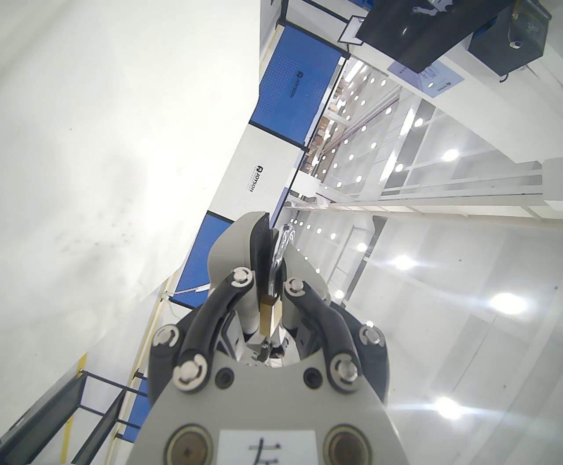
Distance of the point at x=488, y=276 from the lens? Reply in plain English.
Maybe 2.98 metres.

What's the z-distance of the point at x=281, y=160 from the camera? Reply in plain English.
Looks like 2.97 metres.

Can you tell if the point at x=337, y=197 is more than 9 metres away from the camera?
no

